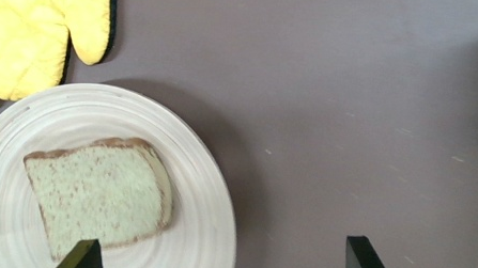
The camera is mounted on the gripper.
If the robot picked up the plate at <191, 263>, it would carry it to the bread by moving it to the left in the frame.
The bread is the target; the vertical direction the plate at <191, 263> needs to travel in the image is up.
